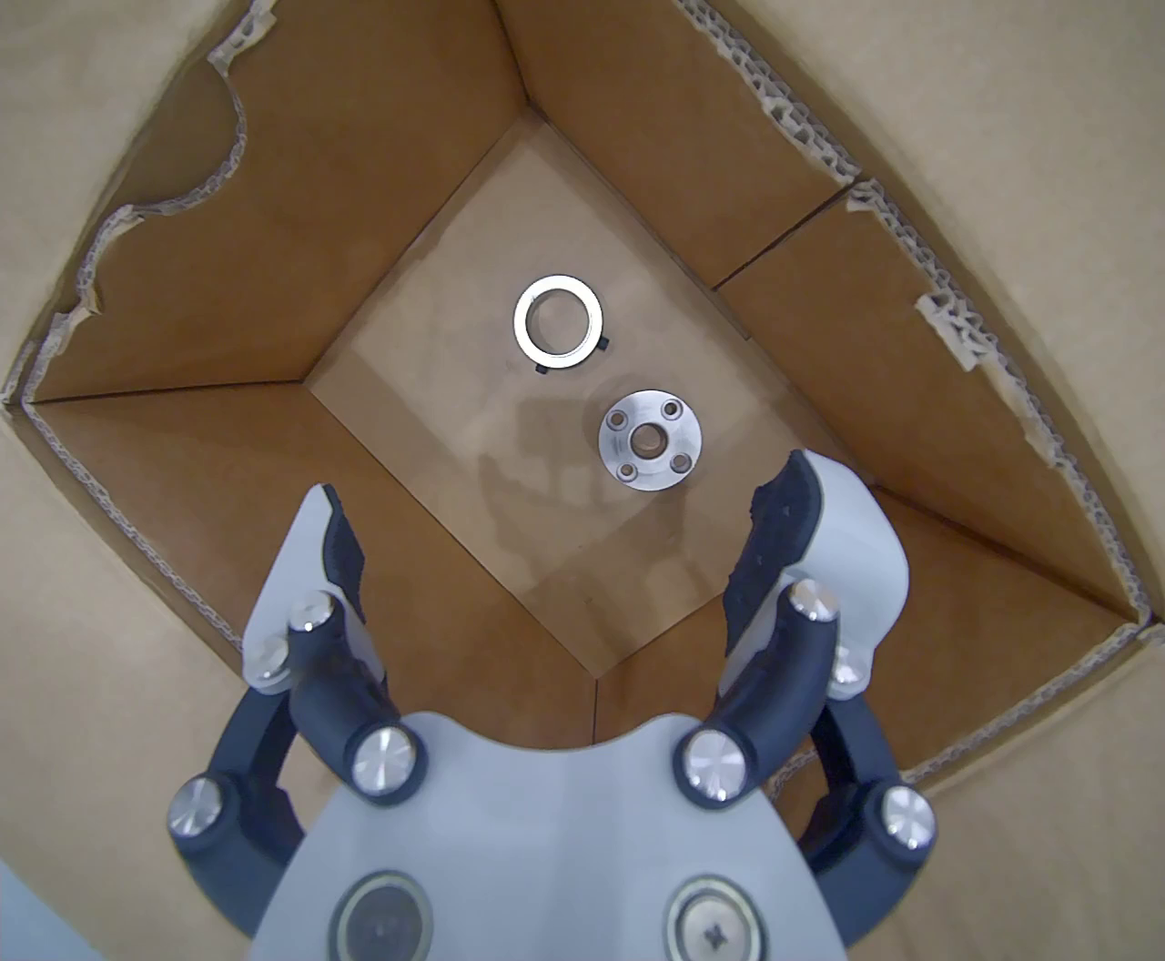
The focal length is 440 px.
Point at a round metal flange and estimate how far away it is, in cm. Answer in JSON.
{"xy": [649, 435], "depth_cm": 25.0}
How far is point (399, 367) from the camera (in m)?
0.270
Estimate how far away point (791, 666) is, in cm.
6.9
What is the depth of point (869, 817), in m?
0.061
